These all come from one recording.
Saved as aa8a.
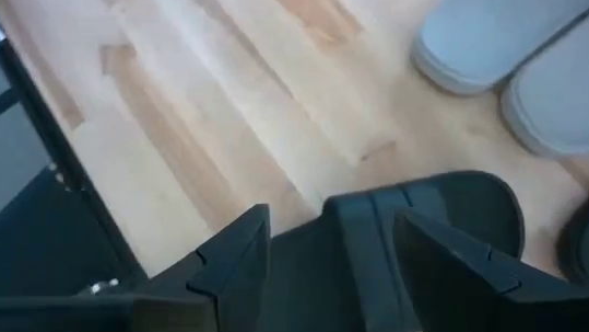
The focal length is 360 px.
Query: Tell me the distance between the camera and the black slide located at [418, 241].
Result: Around 8.9 centimetres.
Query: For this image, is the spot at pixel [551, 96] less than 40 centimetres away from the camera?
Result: Yes.
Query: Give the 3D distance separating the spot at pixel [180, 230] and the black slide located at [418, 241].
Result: Around 24.4 centimetres.
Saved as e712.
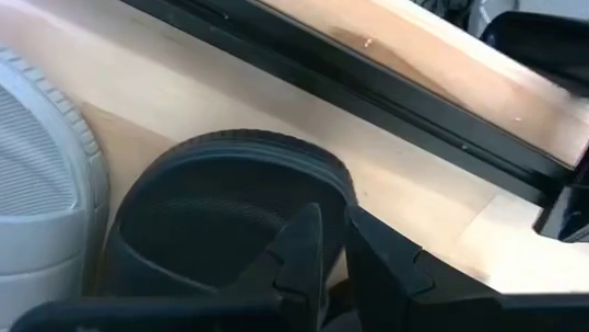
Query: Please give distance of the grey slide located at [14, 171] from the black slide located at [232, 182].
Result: Around 10.7 centimetres.
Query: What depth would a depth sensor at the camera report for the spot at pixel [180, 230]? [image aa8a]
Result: Around 29.7 centimetres.
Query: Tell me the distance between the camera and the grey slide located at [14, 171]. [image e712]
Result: Around 16.7 centimetres.
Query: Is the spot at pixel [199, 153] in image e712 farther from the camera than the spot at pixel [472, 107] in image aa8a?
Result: No.
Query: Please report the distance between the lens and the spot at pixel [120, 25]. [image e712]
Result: Around 14.4 centimetres.
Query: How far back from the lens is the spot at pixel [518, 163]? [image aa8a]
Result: Around 27.0 centimetres.
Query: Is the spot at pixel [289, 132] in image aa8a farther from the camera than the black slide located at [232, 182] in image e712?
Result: Yes.
